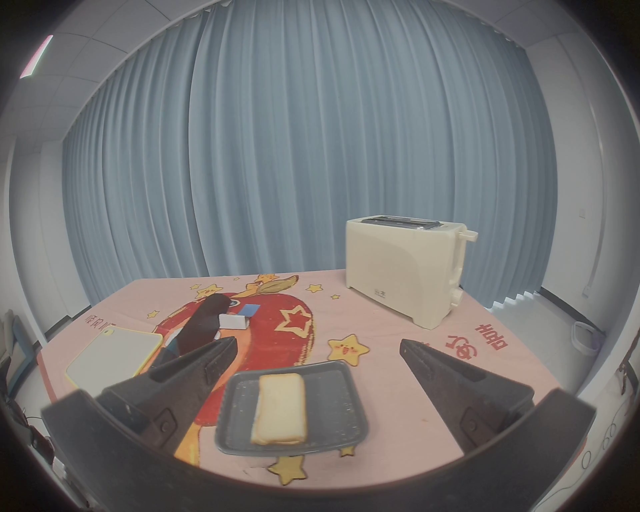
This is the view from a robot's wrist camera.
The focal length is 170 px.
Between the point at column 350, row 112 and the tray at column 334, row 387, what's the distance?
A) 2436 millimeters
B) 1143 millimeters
B)
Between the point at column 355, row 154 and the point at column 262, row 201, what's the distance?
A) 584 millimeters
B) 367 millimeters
A)
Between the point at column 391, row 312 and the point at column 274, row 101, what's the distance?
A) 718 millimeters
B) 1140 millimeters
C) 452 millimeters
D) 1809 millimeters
B)
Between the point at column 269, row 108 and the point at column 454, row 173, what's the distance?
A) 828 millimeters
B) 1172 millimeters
B)
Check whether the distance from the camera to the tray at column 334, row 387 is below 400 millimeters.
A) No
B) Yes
B)
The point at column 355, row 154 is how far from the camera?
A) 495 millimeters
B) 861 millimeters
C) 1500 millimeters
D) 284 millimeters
B)
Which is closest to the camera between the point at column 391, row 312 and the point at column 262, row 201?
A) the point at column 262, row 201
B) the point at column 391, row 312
B)
